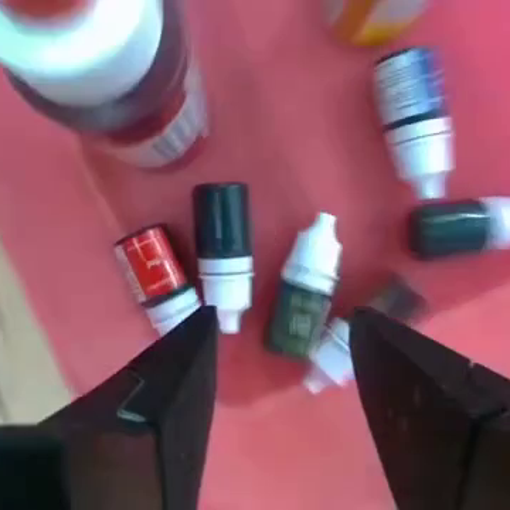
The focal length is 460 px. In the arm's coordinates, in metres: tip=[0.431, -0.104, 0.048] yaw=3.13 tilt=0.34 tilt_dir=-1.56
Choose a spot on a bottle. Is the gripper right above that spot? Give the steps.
Bottle: at (313, 261)
Going straight down, the gripper lands at: (283, 307)
Gap right in the image ≈ 0.010 m
Gap up in the image ≈ 0.015 m
Image right, in the arm's axes = (cos(yaw), sin(yaw)) = (cos(3.13), sin(3.13)) = (-1.000, 0.012)
Image up, in the arm's axes = (-sin(yaw), cos(yaw)) = (-0.012, -1.000)
Move = gap right × image right + gap up × image up = 0.010 × (-1.000, 0.012) + 0.015 × (-0.012, -1.000) = (-0.010, -0.015) m
Goal = tip + move = (0.431, -0.104) + (-0.010, -0.015) = (0.421, -0.119) m
Distance to move = √((-0.010)² + (-0.015)²) = 0.018 m
Lined up (within 0.02 m)? 0.018 < 0.02, so yes
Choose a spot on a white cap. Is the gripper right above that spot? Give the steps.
White cap: at (80, 57)
Going straight down, the gripper lands at: (283, 307)
Gap right in the image ≈ -0.035 m
Gap up in the image ≈ 0.048 m
Image right, in the arm's axes = (cos(yaw), sin(yaw)) = (cos(3.13), sin(3.13)) = (-1.000, 0.012)
Image up, in the arm's axes = (-sin(yaw), cos(yaw)) = (-0.012, -1.000)
Move = gap right × image right + gap up × image up = -0.035 × (-1.000, 0.012) + 0.048 × (-0.012, -1.000) = (0.034, -0.048) m
Goal = tip + move = (0.431, -0.104) + (0.034, -0.048) = (0.465, -0.152) m
Distance to move = √(0.034² + (-0.048)²) = 0.059 m
Lined up (within 0.02 m)? 0.059 ≥ 0.02, so no
